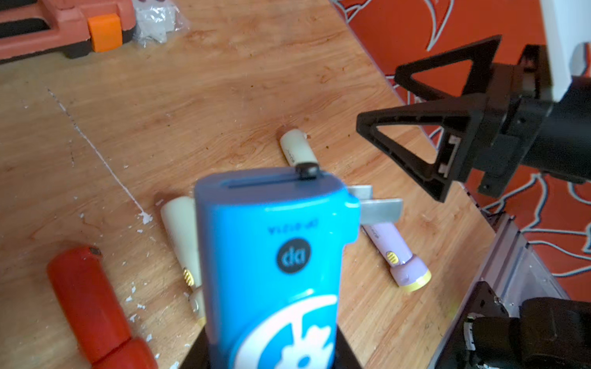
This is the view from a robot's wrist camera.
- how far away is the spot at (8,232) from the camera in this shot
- 8.2 inches
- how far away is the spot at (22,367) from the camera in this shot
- 7.3 inches
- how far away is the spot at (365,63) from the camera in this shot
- 23.3 inches
